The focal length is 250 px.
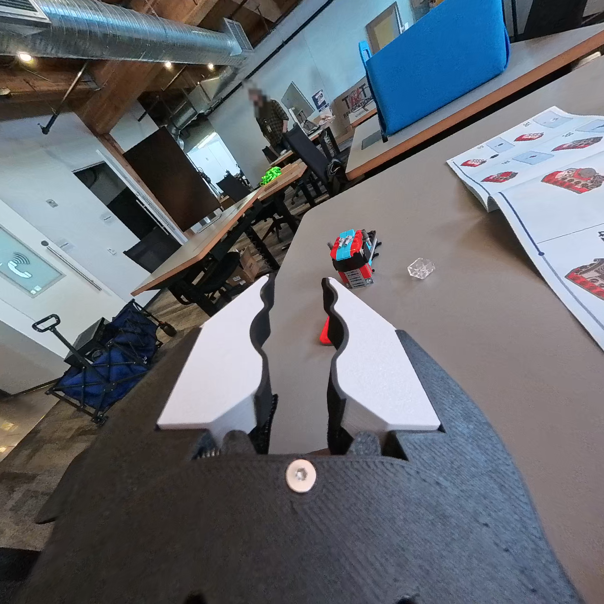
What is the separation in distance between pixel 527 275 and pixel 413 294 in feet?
0.26

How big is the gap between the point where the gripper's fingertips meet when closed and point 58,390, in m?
2.49

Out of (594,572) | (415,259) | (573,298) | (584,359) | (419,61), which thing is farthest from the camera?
(419,61)

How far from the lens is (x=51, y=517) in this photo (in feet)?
1.30

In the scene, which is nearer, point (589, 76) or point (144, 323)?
point (589, 76)

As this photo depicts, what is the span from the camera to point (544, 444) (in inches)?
4.59

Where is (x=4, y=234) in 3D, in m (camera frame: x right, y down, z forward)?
(-3.682, -0.831, 3.134)

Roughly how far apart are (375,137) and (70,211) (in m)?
5.03

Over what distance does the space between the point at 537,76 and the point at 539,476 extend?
3.608 feet

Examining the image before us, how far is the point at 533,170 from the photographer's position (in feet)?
0.81

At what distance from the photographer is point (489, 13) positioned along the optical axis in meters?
0.76

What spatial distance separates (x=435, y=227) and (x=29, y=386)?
5.60 meters

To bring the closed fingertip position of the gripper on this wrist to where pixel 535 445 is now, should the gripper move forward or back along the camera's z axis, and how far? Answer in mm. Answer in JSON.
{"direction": "back", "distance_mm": 35}

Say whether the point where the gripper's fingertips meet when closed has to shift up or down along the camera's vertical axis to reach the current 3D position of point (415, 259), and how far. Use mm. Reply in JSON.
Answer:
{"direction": "up", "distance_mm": 30}

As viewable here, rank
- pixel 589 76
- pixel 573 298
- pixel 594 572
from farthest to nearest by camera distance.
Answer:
pixel 589 76 → pixel 573 298 → pixel 594 572

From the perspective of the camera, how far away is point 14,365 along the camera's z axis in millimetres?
3397

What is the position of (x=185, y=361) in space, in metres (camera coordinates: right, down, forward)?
(-0.037, 0.019, 0.080)

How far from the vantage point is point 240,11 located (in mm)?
4741

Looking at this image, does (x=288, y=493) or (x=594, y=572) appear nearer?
(x=288, y=493)

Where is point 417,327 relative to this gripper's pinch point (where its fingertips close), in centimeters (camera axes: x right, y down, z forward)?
(9.3, 3.5, 4.8)

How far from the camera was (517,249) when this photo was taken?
204 mm

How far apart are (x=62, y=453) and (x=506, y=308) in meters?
3.40

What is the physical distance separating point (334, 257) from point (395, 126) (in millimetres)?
1034

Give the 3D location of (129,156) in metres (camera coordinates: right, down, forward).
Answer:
(-1.395, -1.176, 2.049)

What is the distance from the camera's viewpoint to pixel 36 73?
138.32 inches

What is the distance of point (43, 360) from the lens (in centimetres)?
329.7

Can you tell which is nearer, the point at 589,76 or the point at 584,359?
the point at 584,359
